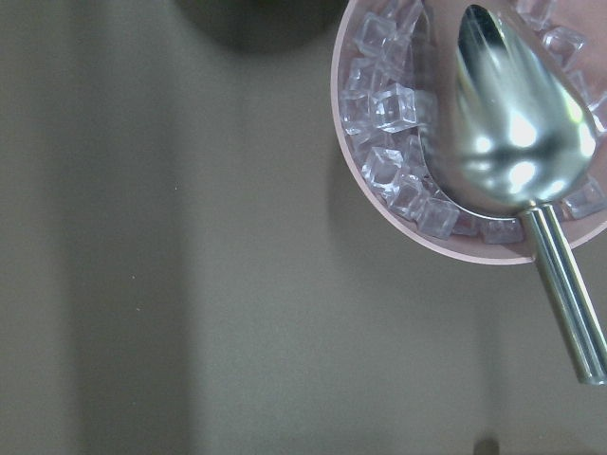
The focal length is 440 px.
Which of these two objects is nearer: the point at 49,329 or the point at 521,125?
the point at 521,125

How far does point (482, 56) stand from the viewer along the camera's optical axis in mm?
256

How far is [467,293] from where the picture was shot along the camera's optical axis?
1.153ft

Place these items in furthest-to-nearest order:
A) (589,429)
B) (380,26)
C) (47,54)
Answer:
(589,429) → (47,54) → (380,26)

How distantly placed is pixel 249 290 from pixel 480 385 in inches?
8.02

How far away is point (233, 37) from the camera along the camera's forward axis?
1.064ft

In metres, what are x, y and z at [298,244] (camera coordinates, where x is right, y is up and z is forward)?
(-0.005, -0.014, 0.340)

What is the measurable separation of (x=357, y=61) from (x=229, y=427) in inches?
11.37

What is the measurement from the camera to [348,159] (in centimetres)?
24.4

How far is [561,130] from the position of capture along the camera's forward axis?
0.236m

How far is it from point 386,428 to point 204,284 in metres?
0.188

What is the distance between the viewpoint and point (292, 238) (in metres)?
0.339

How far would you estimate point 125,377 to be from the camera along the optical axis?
1.116 ft

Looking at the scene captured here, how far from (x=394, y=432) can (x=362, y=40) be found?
0.299 meters

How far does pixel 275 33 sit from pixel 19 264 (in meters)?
0.258

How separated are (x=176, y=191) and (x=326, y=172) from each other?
11.5 cm

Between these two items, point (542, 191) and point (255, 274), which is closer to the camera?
point (542, 191)

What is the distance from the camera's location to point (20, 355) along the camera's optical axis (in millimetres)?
334

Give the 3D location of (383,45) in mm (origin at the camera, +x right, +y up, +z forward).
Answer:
(50, 114, 277)

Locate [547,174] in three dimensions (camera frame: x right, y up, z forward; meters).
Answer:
(0.133, 0.028, 0.239)

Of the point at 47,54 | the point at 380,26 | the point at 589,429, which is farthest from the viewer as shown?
the point at 589,429

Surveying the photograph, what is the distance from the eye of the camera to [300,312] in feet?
1.130

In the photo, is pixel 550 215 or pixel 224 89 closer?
pixel 550 215
